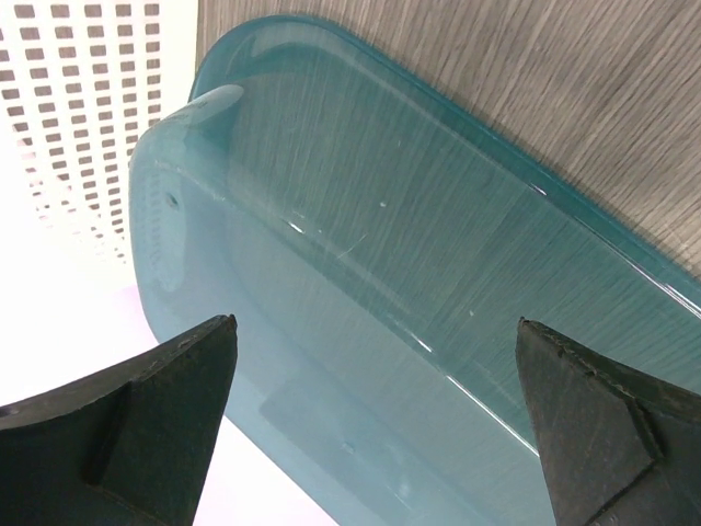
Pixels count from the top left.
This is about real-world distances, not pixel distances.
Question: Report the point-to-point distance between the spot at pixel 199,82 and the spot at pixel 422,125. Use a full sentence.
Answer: In the real scene, the spot at pixel 199,82 and the spot at pixel 422,125 are separated by 150 mm, point to point.

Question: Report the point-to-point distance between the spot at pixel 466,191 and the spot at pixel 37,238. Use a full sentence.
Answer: In the real scene, the spot at pixel 466,191 and the spot at pixel 37,238 are separated by 282 mm, point to point.

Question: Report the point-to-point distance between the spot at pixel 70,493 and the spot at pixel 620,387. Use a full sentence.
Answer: In the real scene, the spot at pixel 70,493 and the spot at pixel 620,387 are separated by 92 mm, point to point.

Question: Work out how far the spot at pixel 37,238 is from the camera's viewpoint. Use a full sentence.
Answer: From the lens, the spot at pixel 37,238 is about 324 mm away.

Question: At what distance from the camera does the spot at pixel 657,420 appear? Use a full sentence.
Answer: By my estimate, the spot at pixel 657,420 is 69 mm from the camera.

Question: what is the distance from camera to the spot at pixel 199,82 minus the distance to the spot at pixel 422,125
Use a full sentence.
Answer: The front-to-back separation from the spot at pixel 422,125 back to the spot at pixel 199,82 is 78 mm.

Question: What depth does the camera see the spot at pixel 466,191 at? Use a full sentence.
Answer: The spot at pixel 466,191 sits 208 mm from the camera.

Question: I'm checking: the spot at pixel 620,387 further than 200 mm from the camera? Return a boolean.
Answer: False

